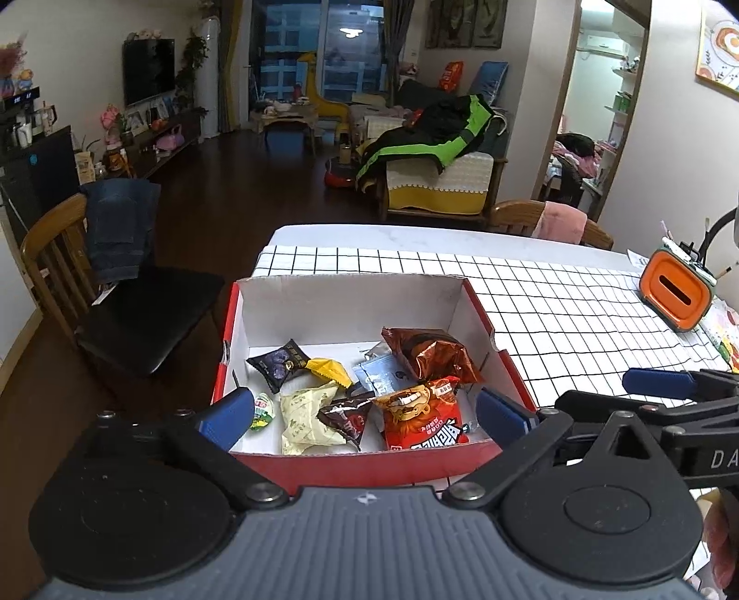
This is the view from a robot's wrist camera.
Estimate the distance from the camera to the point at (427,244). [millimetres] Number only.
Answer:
670
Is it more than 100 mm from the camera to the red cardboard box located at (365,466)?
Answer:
Yes
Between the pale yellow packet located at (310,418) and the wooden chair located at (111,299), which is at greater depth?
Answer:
wooden chair
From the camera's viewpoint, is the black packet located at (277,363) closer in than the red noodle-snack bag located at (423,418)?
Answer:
No
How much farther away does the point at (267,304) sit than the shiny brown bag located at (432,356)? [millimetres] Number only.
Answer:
56
